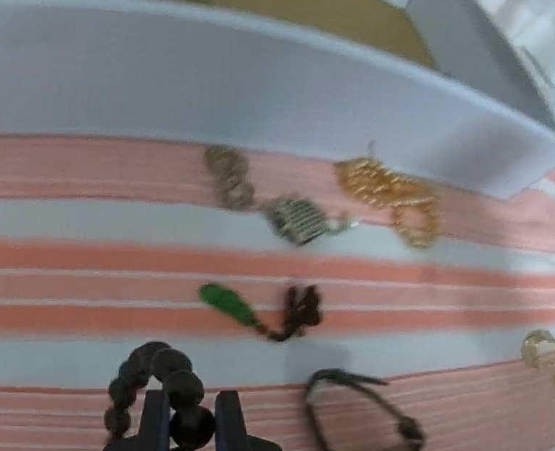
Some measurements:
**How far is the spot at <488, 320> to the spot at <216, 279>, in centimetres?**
22.8 centimetres

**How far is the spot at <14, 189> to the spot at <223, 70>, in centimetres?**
13.1 centimetres

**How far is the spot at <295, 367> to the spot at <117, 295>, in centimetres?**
10.4 centimetres

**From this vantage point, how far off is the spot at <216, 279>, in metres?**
0.241 metres

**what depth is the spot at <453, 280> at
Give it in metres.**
0.327 metres

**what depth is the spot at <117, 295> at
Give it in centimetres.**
21.3 centimetres

